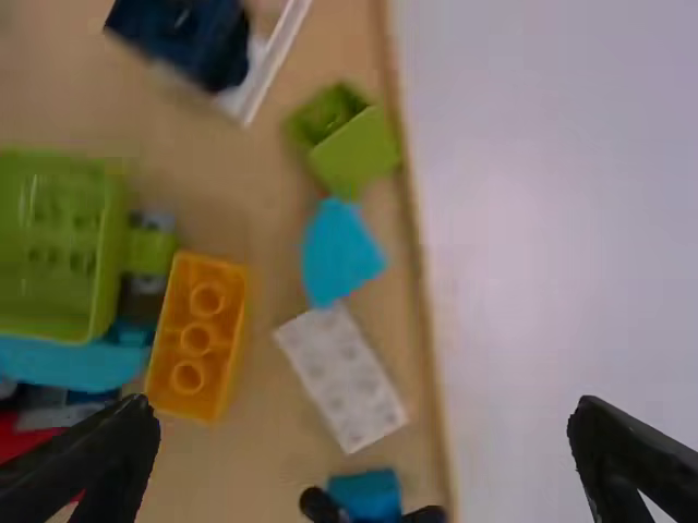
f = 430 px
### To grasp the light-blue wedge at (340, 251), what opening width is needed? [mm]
Around 29 mm across.

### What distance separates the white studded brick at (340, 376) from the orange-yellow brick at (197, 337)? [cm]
Estimated: 6.3 cm.

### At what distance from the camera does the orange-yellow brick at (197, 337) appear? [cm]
Estimated at 16.8 cm.

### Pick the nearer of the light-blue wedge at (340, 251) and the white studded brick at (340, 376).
The light-blue wedge is closer to the camera.

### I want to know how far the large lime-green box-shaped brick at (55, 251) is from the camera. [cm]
Its depth is about 15.4 cm.

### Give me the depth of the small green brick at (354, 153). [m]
About 0.165 m from the camera.

